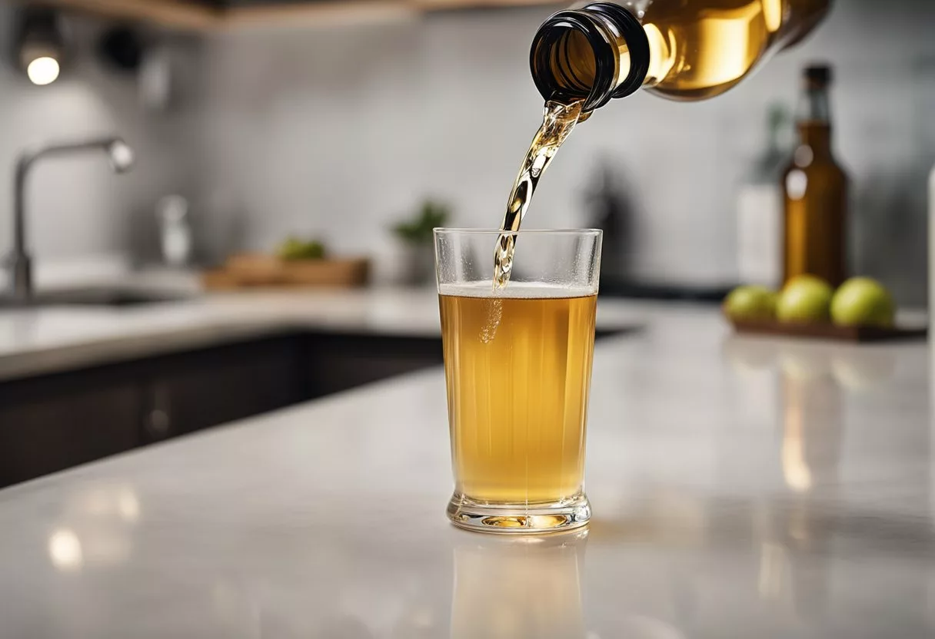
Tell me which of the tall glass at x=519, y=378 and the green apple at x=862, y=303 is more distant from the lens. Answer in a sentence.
The more distant is the green apple.
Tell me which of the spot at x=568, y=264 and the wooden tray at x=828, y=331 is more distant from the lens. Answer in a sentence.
The more distant is the wooden tray at x=828, y=331.
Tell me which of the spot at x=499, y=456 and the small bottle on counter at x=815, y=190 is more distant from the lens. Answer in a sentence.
The more distant is the small bottle on counter at x=815, y=190.
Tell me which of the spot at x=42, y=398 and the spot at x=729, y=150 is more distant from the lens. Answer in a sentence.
The more distant is the spot at x=729, y=150.
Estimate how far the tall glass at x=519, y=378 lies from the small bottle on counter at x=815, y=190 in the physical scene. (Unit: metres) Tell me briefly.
0.9 metres or so.
